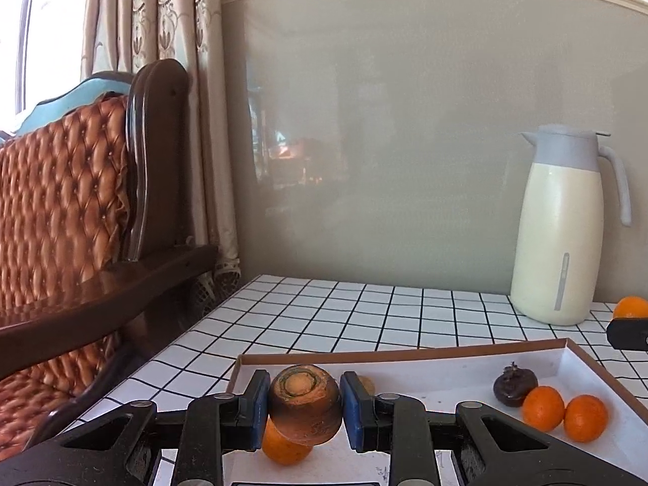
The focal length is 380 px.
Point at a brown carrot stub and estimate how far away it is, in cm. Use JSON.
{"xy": [304, 404], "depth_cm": 12.8}
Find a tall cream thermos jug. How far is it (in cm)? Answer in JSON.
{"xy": [559, 245], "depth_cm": 40.5}
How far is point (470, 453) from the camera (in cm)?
7.5
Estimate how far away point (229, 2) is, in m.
0.557
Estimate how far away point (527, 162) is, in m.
0.504
